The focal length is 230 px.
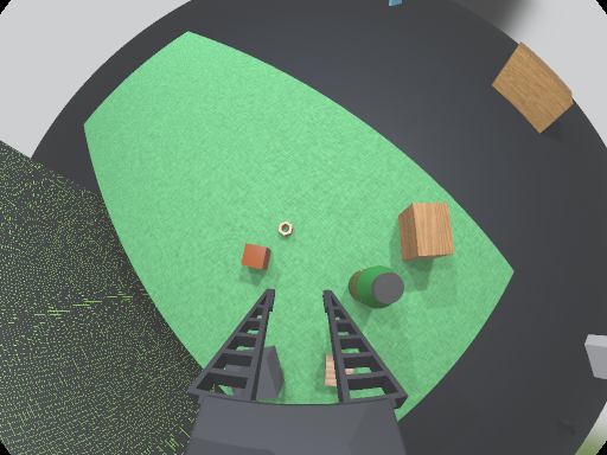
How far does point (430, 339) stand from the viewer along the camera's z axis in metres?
0.294

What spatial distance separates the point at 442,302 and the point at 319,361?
0.695ft

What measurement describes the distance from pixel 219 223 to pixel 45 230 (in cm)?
57.2

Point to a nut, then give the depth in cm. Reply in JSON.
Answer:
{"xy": [286, 224], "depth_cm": 34.4}

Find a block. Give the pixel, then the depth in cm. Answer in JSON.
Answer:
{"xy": [256, 256], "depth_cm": 31.2}

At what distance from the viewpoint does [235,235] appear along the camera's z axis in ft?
1.162

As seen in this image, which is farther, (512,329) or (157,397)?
(512,329)

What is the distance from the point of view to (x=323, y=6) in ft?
5.615

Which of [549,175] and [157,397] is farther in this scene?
[549,175]

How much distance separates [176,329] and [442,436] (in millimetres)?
1586

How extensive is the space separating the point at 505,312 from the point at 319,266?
1412 millimetres

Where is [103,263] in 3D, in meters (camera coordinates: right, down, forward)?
(-0.634, 0.115, 0.533)

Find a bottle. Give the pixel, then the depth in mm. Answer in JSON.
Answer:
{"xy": [381, 287], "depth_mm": 201}

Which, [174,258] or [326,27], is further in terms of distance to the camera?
[326,27]

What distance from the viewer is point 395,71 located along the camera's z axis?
1380mm

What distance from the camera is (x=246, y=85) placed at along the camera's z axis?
17.01 inches

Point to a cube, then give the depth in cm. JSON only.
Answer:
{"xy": [268, 375], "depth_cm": 24.7}

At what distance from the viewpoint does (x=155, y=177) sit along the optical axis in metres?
0.395

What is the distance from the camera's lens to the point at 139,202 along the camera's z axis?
386 mm

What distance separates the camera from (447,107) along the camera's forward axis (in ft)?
4.200

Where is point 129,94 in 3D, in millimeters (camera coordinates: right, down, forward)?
(-537, -412, 485)
